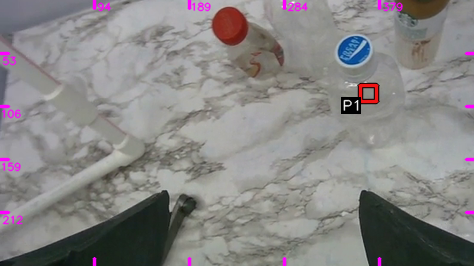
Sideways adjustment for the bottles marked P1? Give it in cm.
8.7 right

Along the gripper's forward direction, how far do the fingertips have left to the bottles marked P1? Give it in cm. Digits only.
15.0

